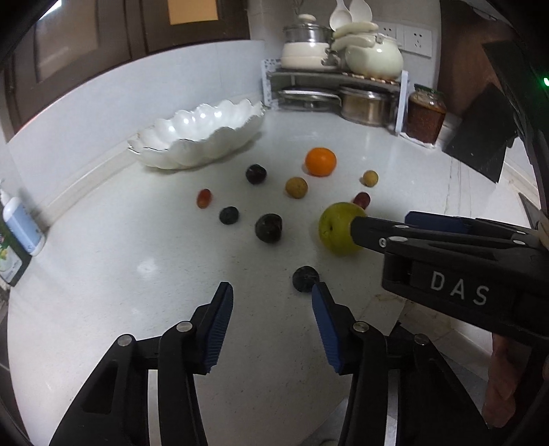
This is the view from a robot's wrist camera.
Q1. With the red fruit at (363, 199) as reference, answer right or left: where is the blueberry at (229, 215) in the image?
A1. left

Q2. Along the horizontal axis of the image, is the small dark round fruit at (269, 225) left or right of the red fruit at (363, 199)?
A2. left

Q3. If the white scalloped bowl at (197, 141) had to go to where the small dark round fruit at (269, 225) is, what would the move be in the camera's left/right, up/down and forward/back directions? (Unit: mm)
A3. 105 right / 123 down / 72 back

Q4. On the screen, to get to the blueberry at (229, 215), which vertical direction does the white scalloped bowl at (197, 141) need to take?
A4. down

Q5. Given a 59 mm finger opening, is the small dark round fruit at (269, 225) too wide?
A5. no

